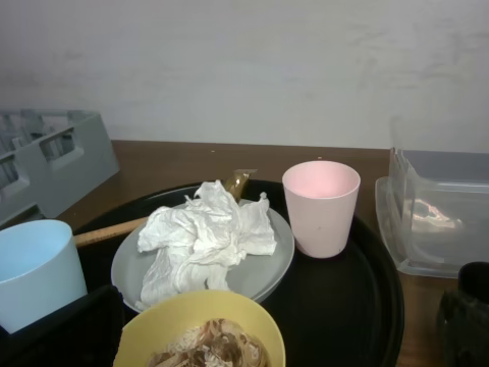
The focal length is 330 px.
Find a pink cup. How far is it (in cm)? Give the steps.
Location: (320, 181)
Endpoints: (321, 161), (321, 257)
Size in pixels = 257 − 161 = 96 px
Physical size ≈ 10.2 cm
Depth = focal length × physical size / size in pixels = 330 × 10.2 / 96 = 35.1 cm
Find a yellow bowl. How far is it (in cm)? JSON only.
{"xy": [182, 312], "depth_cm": 25.5}
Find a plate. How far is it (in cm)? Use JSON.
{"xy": [255, 275], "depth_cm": 33.2}
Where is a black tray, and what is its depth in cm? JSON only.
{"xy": [334, 304], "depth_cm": 30.2}
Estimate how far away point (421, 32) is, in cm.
50.3
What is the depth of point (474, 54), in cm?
50.4
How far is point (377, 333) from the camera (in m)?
0.272
